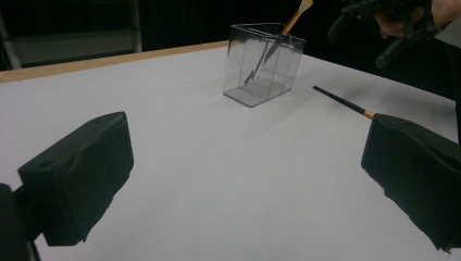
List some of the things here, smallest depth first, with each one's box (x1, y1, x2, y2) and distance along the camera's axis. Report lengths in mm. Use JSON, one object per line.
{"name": "clear plastic container", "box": [223, 23, 306, 107], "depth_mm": 314}
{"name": "paintbrush", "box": [313, 86, 374, 120], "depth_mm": 397}

